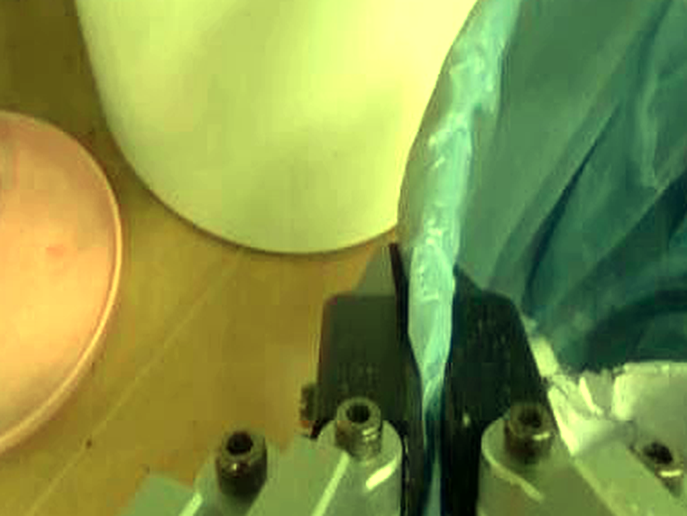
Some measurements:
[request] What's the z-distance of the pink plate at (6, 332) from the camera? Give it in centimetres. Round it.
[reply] 41 centimeters
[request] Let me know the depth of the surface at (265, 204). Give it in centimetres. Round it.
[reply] 44 centimeters
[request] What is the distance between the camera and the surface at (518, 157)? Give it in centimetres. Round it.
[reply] 20 centimeters
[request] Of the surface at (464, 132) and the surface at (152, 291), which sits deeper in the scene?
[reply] the surface at (152, 291)
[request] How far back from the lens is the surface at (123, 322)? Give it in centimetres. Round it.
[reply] 45 centimeters
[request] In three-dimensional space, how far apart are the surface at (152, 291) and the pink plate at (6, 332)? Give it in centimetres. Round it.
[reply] 10 centimeters
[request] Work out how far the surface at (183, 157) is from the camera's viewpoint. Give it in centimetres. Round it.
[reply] 43 centimeters
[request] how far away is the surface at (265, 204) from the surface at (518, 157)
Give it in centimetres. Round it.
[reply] 27 centimeters
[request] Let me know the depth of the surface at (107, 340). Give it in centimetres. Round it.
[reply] 44 centimeters
